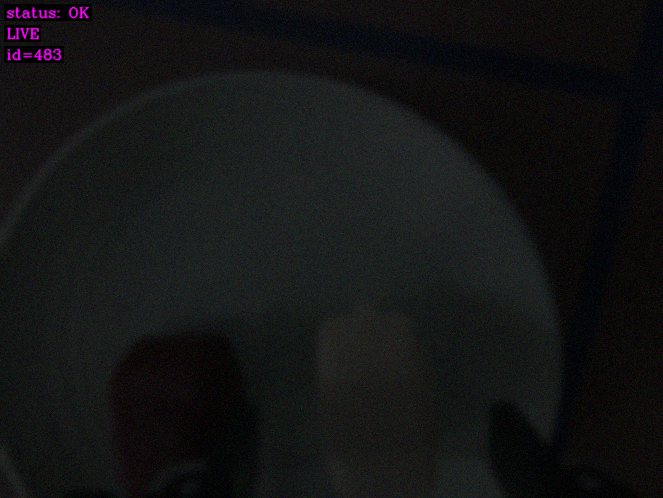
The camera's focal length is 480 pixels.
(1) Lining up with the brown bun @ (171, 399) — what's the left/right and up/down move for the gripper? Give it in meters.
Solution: Left: 0.064m / up: 0.012m
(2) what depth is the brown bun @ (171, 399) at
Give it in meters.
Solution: 0.151m
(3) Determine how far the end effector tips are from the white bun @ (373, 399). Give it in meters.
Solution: 0.016m
